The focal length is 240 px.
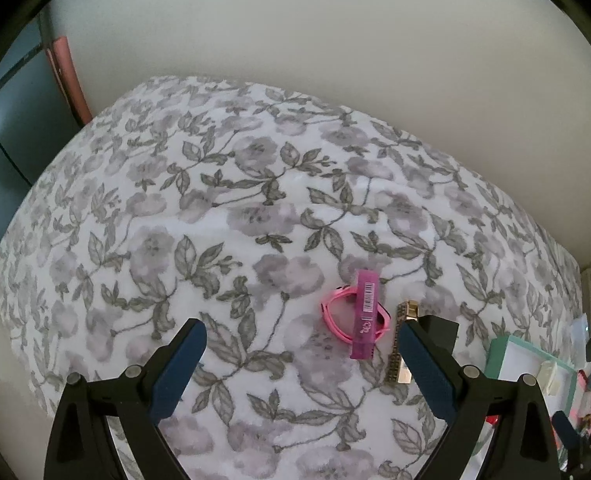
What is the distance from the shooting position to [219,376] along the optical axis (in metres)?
0.18

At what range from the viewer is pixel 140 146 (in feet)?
1.06

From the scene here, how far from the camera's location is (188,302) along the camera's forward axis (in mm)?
214

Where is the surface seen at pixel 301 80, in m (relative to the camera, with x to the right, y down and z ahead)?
(0.011, -0.319, 0.402)

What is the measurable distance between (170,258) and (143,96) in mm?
477

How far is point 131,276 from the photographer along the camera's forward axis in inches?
8.71

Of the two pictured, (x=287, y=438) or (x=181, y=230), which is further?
(x=181, y=230)

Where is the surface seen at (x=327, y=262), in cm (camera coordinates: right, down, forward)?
(3.3, 2.3, 24.3)

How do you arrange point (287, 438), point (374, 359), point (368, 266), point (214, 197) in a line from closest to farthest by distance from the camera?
1. point (287, 438)
2. point (374, 359)
3. point (368, 266)
4. point (214, 197)

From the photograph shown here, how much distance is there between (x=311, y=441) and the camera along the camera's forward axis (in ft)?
0.52

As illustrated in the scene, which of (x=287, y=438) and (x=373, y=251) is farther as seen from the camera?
(x=373, y=251)

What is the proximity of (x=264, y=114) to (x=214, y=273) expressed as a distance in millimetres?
278

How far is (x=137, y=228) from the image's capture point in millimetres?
248

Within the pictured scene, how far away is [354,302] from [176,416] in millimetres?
209

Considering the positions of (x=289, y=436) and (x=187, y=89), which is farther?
(x=187, y=89)

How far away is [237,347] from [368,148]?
0.32 meters

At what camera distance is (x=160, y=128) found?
346 millimetres

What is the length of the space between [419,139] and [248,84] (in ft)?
1.16

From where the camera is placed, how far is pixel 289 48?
0.36 meters

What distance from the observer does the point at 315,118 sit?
361mm

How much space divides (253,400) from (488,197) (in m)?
0.45

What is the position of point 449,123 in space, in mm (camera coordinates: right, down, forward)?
(276, -216, 331)

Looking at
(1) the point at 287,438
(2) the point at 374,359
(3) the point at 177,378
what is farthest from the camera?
(2) the point at 374,359
